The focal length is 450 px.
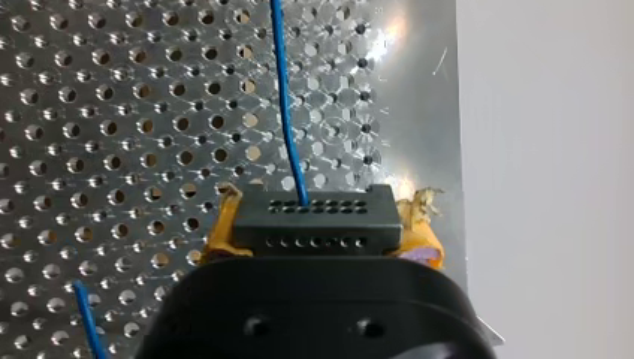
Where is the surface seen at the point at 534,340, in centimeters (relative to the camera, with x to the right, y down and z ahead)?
(15.5, 11.0, 31.8)

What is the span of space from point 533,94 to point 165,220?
25.0 centimetres

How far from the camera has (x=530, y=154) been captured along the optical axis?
30.2 centimetres

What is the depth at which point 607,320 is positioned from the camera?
0.323 metres

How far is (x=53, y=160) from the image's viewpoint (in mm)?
256

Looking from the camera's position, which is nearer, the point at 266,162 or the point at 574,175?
the point at 266,162

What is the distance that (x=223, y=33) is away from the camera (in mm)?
265

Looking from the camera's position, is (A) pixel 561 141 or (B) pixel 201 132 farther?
(A) pixel 561 141

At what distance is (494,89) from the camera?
0.295m

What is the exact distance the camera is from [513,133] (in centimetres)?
29.9

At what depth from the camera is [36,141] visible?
0.833 ft

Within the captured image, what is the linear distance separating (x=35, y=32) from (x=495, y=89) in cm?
27.9

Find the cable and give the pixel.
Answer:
(287, 112)

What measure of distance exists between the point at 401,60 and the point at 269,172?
10.8 cm

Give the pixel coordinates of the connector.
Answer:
[314,217]

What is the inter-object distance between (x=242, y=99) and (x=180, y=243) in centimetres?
9.4

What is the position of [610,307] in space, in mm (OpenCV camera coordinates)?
(212, 88, 322)

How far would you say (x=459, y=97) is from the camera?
29.1 cm
